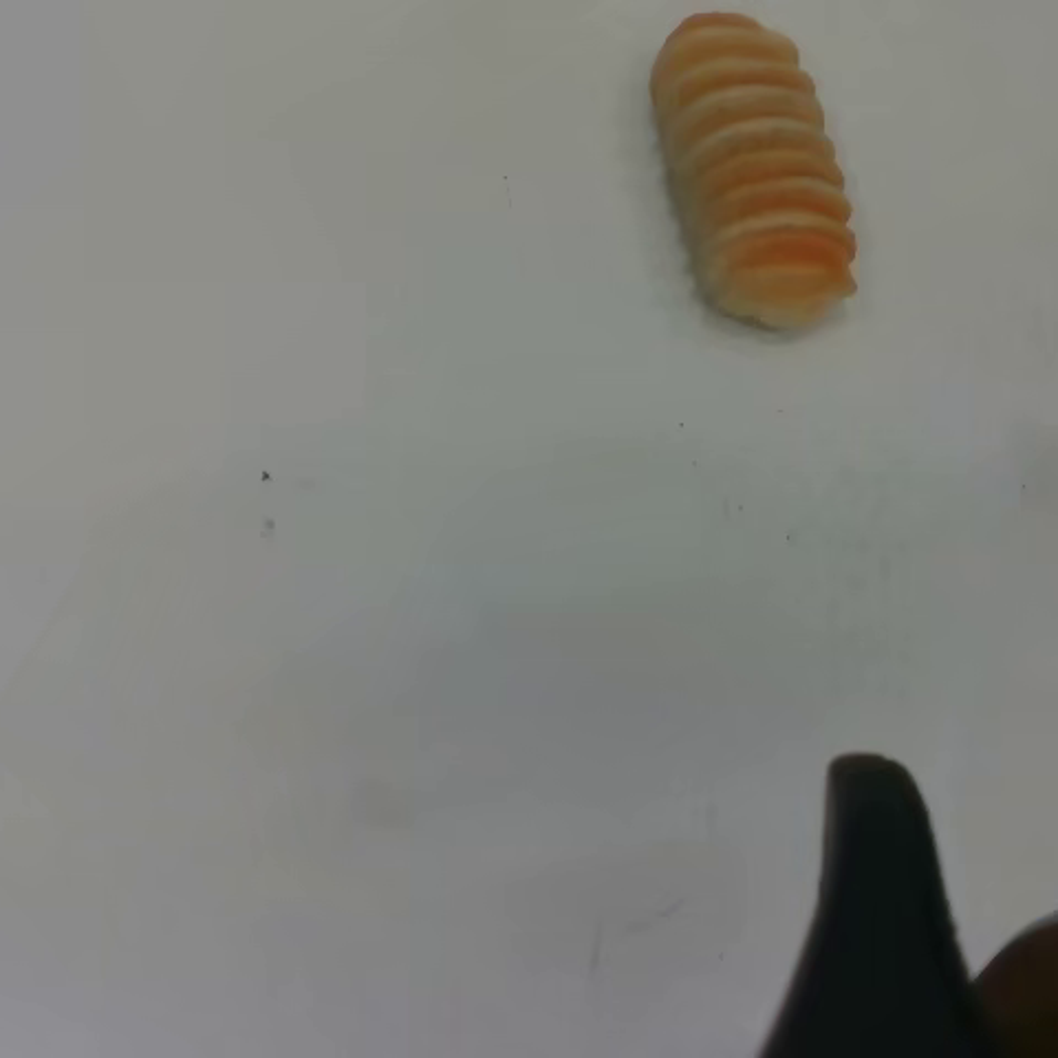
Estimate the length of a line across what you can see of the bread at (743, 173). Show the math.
Real size: about 6.7 cm
Endpoints: (671, 195), (834, 147)
Size in pixels = sqrt((834 - 671)^2 + (195 - 147)^2) = 170 px
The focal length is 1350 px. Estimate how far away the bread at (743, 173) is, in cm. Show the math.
Distance = focal length * real size / size in pixels = 1350 * 6.7 / 170 = 53.2 cm
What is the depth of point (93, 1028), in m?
0.414
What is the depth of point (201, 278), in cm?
54.3
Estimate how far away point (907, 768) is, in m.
0.445
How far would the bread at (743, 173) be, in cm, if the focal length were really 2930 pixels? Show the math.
Distance = focal length * real size / size in pixels = 2930 * 6.7 / 170 = 115.5 cm
